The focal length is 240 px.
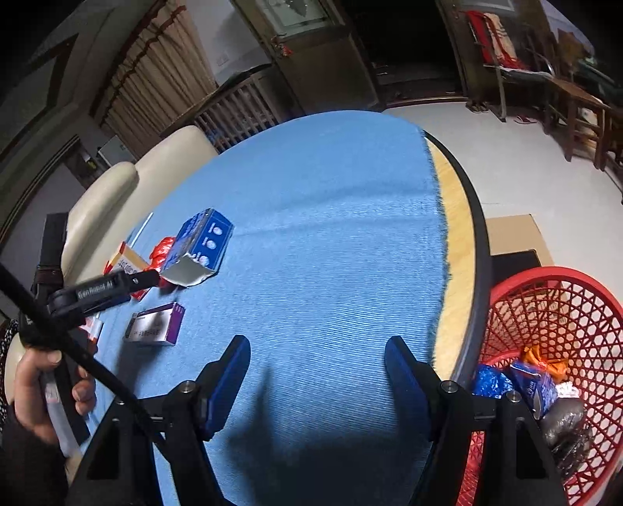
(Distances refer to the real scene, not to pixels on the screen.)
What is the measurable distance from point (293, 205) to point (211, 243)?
10.0 cm

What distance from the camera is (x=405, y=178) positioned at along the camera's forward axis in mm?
203

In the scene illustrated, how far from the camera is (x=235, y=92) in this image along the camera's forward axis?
1.455 m

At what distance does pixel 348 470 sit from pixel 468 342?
0.093 meters

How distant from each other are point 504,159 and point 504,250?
1.189 metres

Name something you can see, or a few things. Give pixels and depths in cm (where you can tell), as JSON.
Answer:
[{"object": "red mesh basket", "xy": [553, 311]}, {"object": "cardboard sheet", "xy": [514, 238], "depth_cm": 28.0}, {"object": "blue box", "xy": [200, 245], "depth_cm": 23.4}, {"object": "purple box", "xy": [155, 325], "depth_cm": 21.4}, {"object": "round table", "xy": [473, 249], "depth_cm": 13.4}, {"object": "cream sofa", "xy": [117, 183]}]

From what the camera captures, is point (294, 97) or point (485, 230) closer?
point (485, 230)

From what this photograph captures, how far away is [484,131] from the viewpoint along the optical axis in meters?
1.123

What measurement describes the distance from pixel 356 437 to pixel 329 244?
5.61 inches

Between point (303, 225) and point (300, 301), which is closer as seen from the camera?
point (300, 301)

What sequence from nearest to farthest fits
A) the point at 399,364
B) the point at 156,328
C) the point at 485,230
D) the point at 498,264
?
1. the point at 399,364
2. the point at 485,230
3. the point at 156,328
4. the point at 498,264

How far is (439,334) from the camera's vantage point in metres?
0.116

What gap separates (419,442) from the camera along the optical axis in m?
0.089

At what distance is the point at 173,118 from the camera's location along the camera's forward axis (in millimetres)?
2277

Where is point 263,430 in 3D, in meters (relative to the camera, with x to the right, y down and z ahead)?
(-0.032, 0.098, 0.125)

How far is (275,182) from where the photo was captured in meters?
0.310

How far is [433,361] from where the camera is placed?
108mm

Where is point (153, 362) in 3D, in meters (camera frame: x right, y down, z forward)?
(-0.178, 0.098, 0.206)
